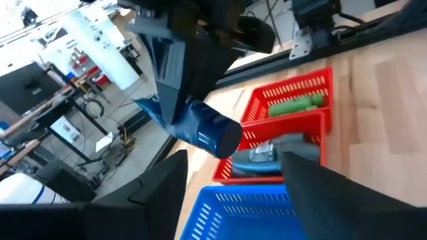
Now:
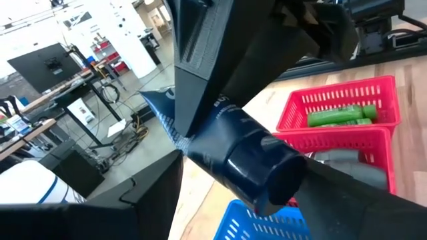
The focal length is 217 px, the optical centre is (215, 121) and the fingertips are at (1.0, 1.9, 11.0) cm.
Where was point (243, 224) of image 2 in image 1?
[214, 207]
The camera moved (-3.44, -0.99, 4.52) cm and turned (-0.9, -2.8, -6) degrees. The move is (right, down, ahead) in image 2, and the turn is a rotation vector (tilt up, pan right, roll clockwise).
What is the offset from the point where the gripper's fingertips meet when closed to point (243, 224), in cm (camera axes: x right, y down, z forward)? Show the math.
Same point in image 1: (214, 207)
Lens distortion: small
With the camera's turn undone = (214, 207) rotated by (0.9, 2.8, 6) degrees = (216, 203)
Disparity in x = 216 - 243 = -27 px
Pixels from centre = 216 - 215 = 1 px
Depth = (focal length * move right - pixels from centre * move ahead) / disparity = (217 * (-3.44) - 1 * 4.52) / (-27) = (-746.48 - 4.52) / (-27) = -751 / (-27) = 27.8 cm
Right of the camera = (x - centre x) * depth / focal length = (243 - 215) * 27.8 / 217 = 3.6 cm
Down from the camera = (y - centre y) * depth / focal length = (224 - 121) * 27.8 / 217 = 13.2 cm
From the fingertips = (right, down, depth) - fingertips = (3.6, 13.2, 27.8) - (1.0, 1.9, 11.0) = (2.6, 11.3, 16.8) cm
Between the fingers? no
